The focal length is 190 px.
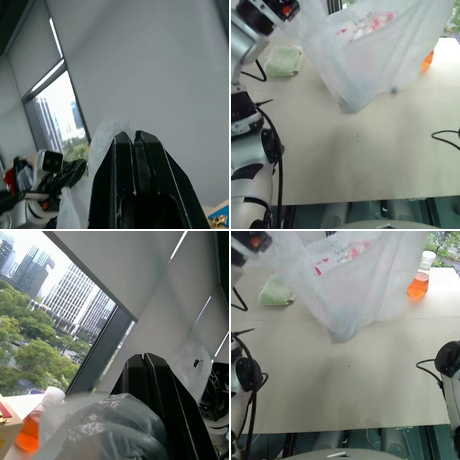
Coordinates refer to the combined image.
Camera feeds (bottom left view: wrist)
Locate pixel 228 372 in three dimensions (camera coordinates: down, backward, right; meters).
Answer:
(0.040, -0.270, 0.170)

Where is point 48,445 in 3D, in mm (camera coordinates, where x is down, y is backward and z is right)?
(28, -54, -19)

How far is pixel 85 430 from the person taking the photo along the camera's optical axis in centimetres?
5.2

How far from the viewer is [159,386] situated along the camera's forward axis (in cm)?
6.7

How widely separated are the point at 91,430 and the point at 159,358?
0.04 metres

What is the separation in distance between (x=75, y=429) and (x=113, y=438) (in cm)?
1.2

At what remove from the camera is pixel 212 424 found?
264 millimetres

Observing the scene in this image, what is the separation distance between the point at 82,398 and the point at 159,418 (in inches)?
1.03

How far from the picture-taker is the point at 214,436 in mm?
267

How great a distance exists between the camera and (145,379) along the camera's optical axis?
0.234ft

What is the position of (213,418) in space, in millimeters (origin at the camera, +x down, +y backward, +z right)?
(106, -264, 143)

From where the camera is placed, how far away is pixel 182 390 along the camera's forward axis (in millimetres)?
67

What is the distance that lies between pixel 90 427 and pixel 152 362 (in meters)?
0.04

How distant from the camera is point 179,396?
0.07m

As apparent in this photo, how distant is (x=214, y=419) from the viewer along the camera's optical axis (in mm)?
264

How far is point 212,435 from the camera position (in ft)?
0.87

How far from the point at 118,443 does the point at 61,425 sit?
1.9 cm
